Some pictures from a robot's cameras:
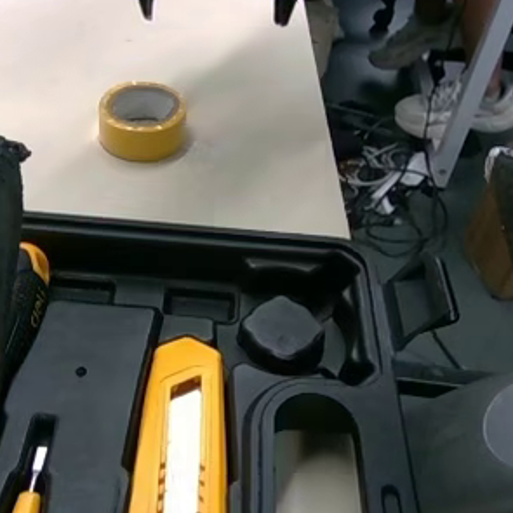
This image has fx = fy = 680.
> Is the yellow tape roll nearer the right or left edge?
left
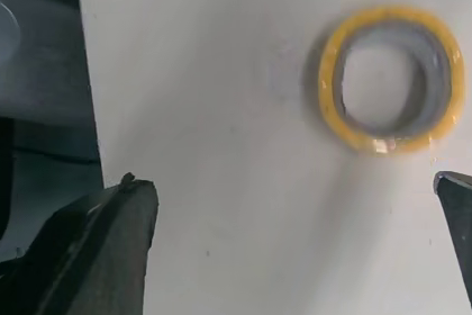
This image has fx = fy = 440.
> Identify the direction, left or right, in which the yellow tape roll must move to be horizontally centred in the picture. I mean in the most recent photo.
left
